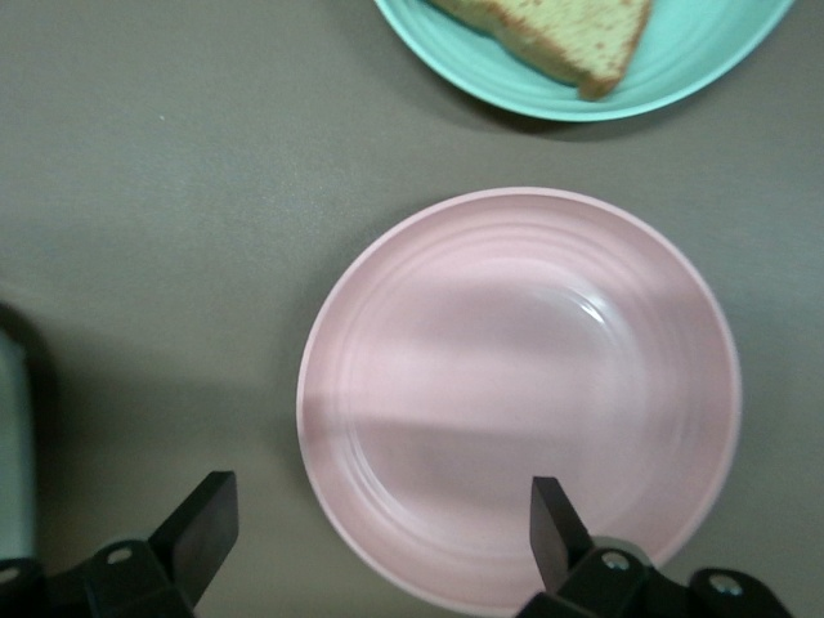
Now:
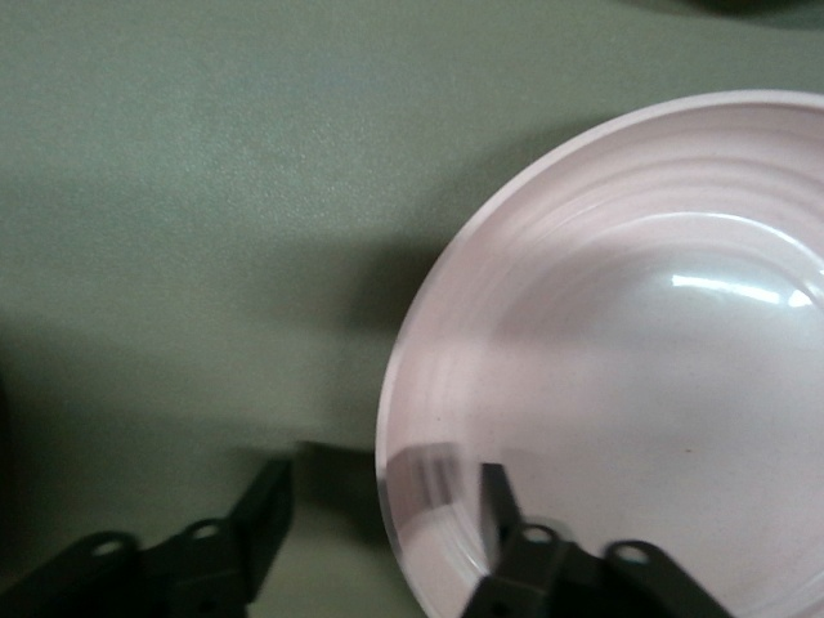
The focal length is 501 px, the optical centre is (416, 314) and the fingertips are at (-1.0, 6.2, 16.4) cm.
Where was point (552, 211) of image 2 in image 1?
[414, 257]
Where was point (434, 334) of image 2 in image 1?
[335, 336]
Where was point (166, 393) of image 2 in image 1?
[165, 375]
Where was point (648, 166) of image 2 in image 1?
[475, 229]
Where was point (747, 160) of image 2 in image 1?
[538, 225]
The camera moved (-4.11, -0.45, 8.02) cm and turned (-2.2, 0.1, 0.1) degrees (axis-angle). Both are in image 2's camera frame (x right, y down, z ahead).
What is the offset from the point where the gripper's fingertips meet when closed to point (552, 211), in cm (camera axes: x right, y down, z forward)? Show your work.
Same point in image 1: (414, 257)
Lens distortion: small
With the camera's turn undone = (414, 257) rotated by (2.2, -0.1, -0.1) degrees = (413, 237)
Parallax in x = 413 - 552 = -139 px
Pixels from centre = 413 - 416 = -3 px
Depth = (focal length * move right - pixels from centre * move ahead) / parallax = (501 * (-4.11) - (-3) * 8.02) / (-139) = (-2059.11 - (-24.06)) / (-139) = -2035.05 / (-139) = 14.6 cm
Right of the camera = (x - centre x) * depth / focal length = (552 - 416) * 14.6 / 501 = 4.0 cm
Down from the camera = (y - centre y) * depth / focal length = (211 - 314) * 14.6 / 501 = -3.0 cm
From the fingertips = (right, down, depth) - fingertips = (4.0, -3.0, 14.6) - (-1.0, 6.2, 16.4) = (5.0, -9.2, -1.8) cm
Between the fingers? no
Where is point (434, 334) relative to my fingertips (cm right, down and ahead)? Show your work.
Same point in image 1: (335, 336)
Lens distortion: small
With the camera's turn undone = (335, 336) rotated by (2.2, -0.1, -0.1) degrees = (334, 317)
Parallax in x = 334 - 434 = -100 px
Pixels from centre = 334 - 416 = -82 px
Depth = (focal length * move right - pixels from centre * move ahead) / parallax = (501 * (-4.11) - (-82) * 8.02) / (-100) = (-2059.11 - (-657.64)) / (-100) = -1401.47 / (-100) = 14.0 cm
Right of the camera = (x - centre x) * depth / focal length = (434 - 416) * 14.0 / 501 = 0.5 cm
Down from the camera = (y - centre y) * depth / focal length = (334 - 314) * 14.0 / 501 = 0.6 cm
From the fingertips = (right, down, depth) - fingertips = (0.5, 0.6, 14.0) - (-1.0, 6.2, 16.4) = (1.5, -5.6, -2.4) cm
Between the fingers? no
